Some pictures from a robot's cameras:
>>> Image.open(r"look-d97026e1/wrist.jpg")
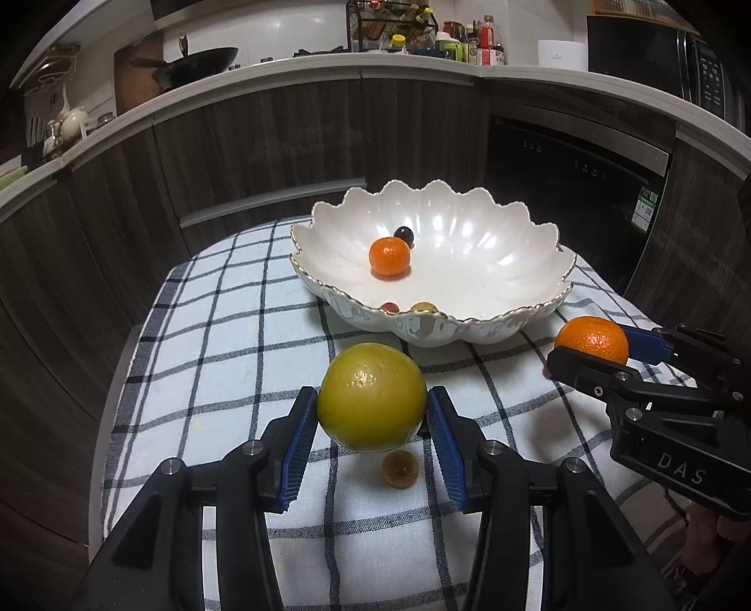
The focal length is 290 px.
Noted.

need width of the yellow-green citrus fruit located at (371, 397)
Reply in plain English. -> For the yellow-green citrus fruit located at (371, 397), the width is 0.041 metres.
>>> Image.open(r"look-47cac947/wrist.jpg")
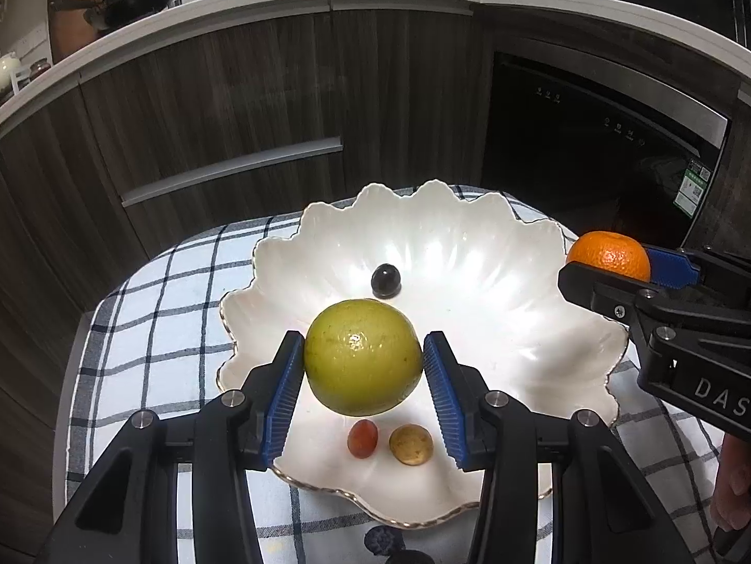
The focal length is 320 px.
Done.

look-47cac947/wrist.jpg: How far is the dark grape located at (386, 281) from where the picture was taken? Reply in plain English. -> The estimated depth of the dark grape located at (386, 281) from the camera is 0.270 metres.
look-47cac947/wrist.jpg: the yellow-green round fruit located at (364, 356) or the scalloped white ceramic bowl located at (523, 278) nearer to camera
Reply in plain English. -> Looking at the yellow-green round fruit located at (364, 356) and the scalloped white ceramic bowl located at (523, 278), what sits nearer the lens is the yellow-green round fruit.
